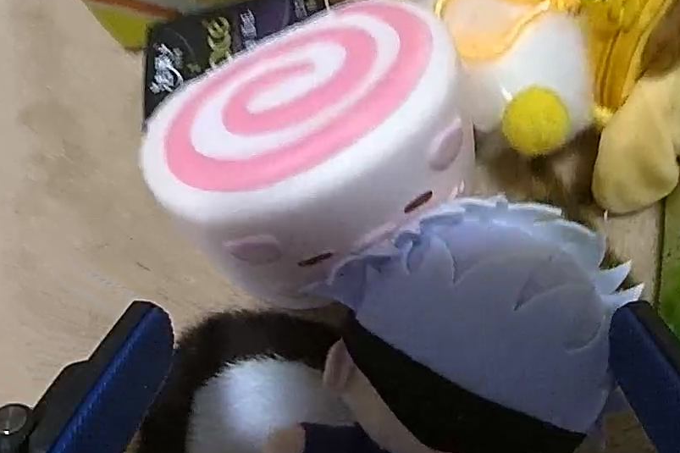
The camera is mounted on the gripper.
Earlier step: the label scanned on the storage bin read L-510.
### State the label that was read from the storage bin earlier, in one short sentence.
The storage bin's label read L-510.

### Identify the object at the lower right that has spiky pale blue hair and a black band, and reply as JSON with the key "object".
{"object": "doll"}

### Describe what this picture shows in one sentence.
A gripper's two blue-and-black fingers reach toward a group of soft toys, including one with a pink and white swirl on top and a doll with pale blue hair.

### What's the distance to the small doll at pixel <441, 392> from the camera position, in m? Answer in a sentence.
From the viewpoint of this photo, the small doll at pixel <441, 392> is 0.101 metres away.

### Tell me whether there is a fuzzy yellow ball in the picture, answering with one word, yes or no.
Yes

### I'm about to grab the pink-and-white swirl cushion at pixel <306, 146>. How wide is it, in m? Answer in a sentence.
The true width of the pink-and-white swirl cushion at pixel <306, 146> is 0.071 metres.

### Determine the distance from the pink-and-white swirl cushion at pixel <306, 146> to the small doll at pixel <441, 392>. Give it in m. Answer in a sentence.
A string stretched from the pink-and-white swirl cushion at pixel <306, 146> to the small doll at pixel <441, 392> would measure 0.058 metres.

